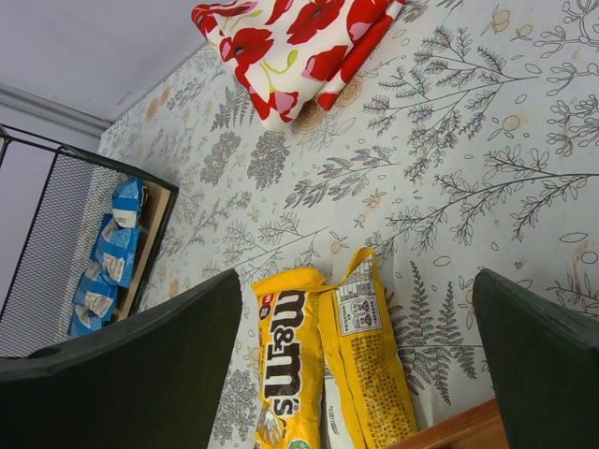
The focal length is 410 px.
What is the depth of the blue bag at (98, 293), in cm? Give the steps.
Physical size: about 4.1 cm
Endpoints: (89, 308), (108, 277)
Size in the image = sqrt((108 - 89)^2 + (308 - 277)^2) = 36 px
Depth = focal length * physical size / size in the image = 410 * 4.1 / 36 = 46.7 cm
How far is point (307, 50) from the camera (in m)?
0.291
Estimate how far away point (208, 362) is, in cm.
11.6
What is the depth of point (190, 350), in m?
0.105
